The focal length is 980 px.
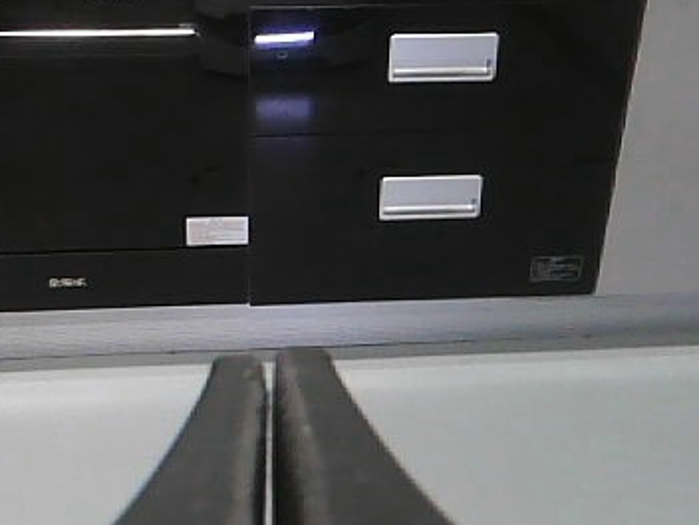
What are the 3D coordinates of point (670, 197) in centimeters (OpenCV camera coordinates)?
(51.6, -10.7, 164.8)

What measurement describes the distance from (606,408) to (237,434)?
159.6 centimetres

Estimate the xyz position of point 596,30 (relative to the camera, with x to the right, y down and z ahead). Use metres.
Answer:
(0.366, -0.344, 1.476)

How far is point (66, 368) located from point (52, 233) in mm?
251

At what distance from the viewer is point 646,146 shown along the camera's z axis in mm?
1589

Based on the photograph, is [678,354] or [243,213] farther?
[678,354]

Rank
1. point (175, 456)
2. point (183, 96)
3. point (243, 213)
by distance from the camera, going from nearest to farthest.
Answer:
point (175, 456) → point (183, 96) → point (243, 213)

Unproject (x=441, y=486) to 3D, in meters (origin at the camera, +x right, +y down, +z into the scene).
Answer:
(0.128, 0.315, 1.452)

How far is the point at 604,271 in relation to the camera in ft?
5.606

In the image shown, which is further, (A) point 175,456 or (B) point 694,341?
(B) point 694,341

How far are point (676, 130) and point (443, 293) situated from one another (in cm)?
44.9

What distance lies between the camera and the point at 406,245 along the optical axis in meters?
1.626

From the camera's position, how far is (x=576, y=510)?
1.432 metres

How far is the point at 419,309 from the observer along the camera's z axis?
66.78 inches

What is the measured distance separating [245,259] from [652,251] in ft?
2.227

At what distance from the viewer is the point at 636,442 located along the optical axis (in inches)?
61.40

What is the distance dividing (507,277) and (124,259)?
637 millimetres

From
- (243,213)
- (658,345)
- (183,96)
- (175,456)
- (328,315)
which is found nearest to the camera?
(175,456)

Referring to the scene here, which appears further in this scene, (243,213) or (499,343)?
(499,343)

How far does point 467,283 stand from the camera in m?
1.683

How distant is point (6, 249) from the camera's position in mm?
1513

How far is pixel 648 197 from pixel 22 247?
3.295 feet

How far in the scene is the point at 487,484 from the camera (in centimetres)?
146.2
